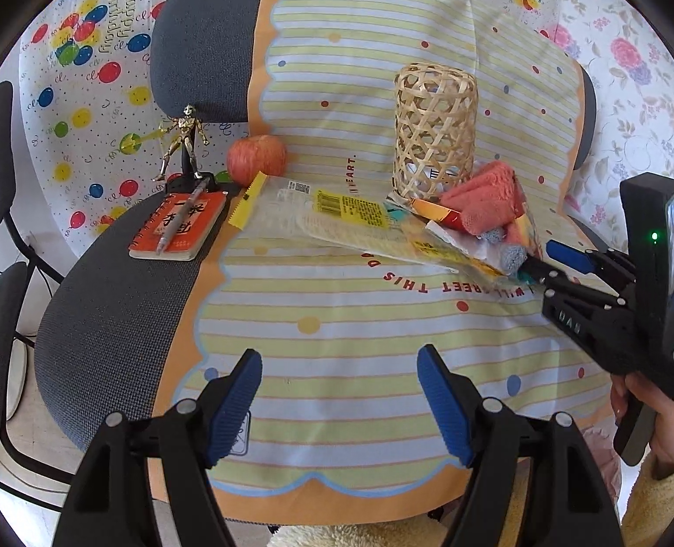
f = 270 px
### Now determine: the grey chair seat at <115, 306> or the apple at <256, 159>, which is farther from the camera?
apple

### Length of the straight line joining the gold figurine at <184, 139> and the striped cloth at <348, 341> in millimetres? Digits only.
312

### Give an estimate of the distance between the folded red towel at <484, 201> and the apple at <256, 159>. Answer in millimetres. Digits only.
240

